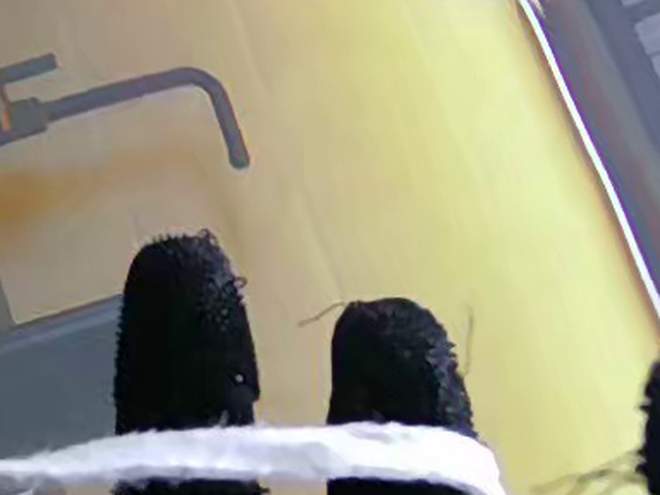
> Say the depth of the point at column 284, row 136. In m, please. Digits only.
0.581
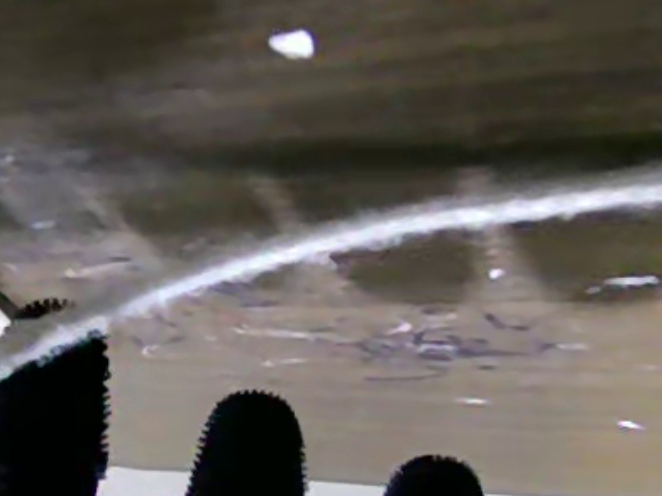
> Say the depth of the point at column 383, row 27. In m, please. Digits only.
0.091
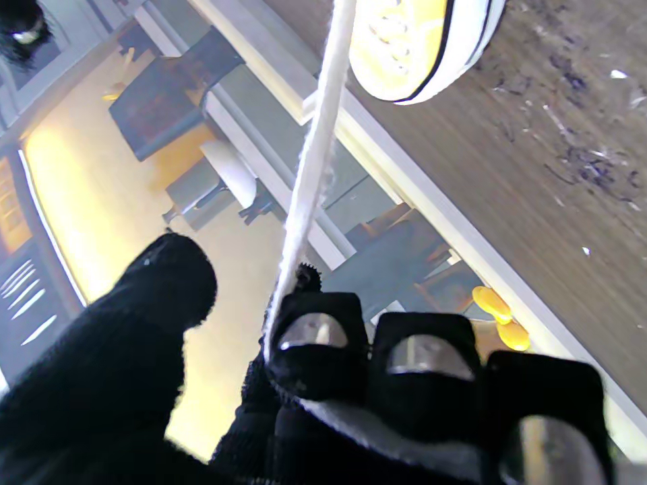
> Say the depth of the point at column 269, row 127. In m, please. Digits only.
0.590
